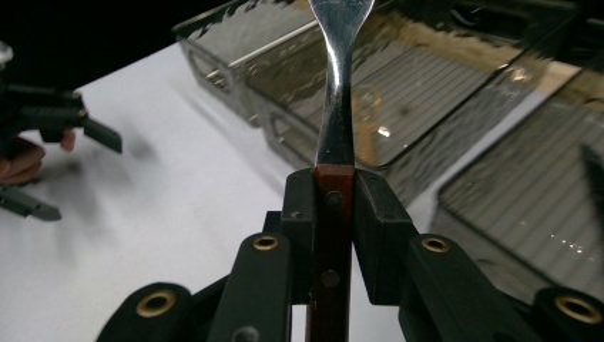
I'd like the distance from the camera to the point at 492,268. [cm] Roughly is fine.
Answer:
about 15 cm
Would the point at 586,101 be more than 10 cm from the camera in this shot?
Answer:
yes
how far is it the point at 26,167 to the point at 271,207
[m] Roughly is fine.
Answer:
about 0.25 m
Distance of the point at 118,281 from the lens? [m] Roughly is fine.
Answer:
about 0.25 m
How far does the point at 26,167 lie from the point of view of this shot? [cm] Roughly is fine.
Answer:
about 31 cm
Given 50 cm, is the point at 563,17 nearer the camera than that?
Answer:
yes
